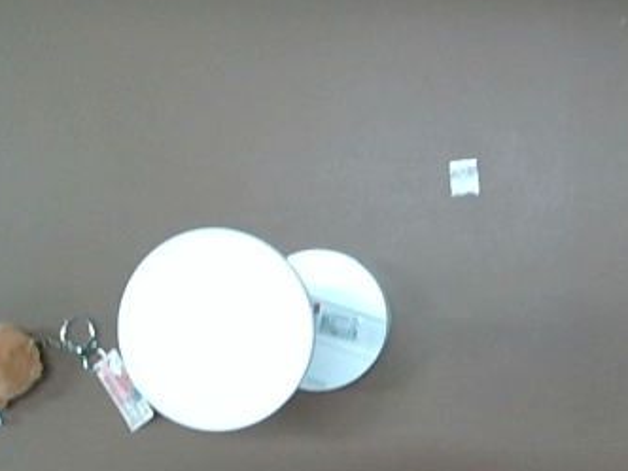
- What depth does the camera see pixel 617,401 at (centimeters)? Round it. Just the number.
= 59
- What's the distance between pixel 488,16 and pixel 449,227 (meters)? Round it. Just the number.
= 0.19
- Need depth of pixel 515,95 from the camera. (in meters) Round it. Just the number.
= 0.63
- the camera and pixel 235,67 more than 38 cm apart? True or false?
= True
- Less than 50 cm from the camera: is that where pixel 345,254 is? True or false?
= False
